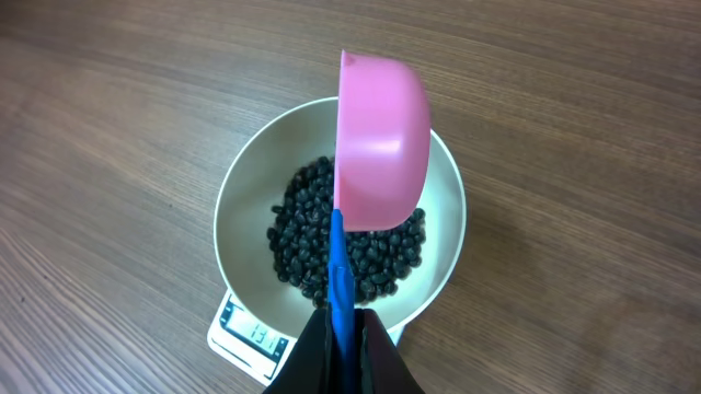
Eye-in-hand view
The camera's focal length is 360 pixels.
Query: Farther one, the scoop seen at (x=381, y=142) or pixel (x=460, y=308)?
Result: Pixel (x=460, y=308).
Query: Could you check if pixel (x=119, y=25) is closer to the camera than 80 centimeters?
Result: Yes.
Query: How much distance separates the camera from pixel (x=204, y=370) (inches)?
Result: 12.6 inches.
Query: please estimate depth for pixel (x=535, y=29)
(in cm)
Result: 35.1 centimeters.
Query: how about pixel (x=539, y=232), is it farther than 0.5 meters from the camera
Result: No.
